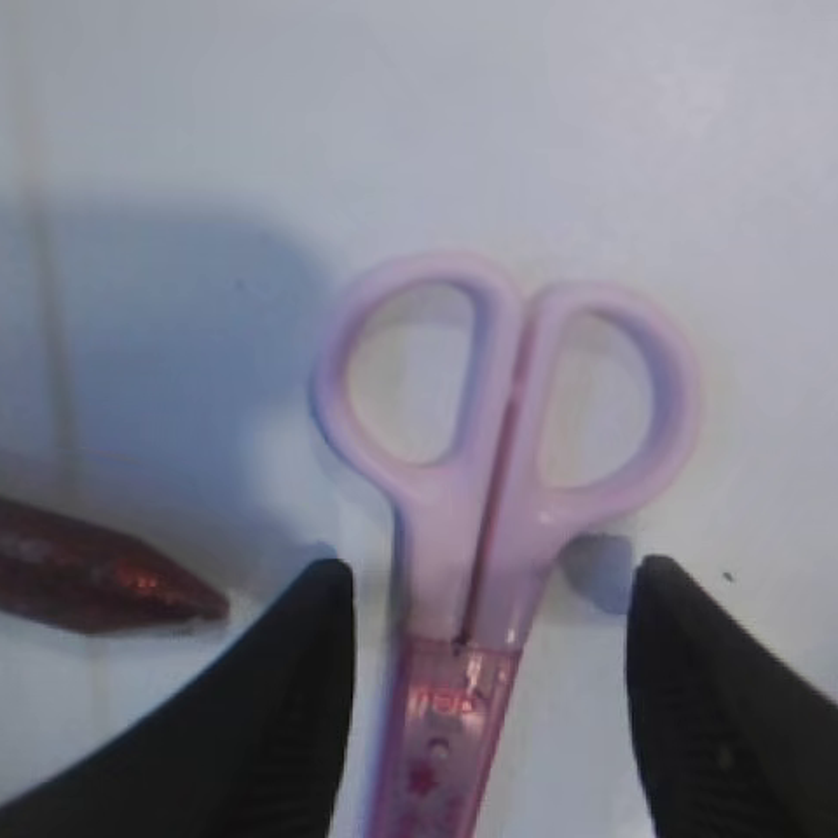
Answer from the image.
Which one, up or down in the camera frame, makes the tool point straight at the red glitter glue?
Up
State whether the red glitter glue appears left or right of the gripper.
Left
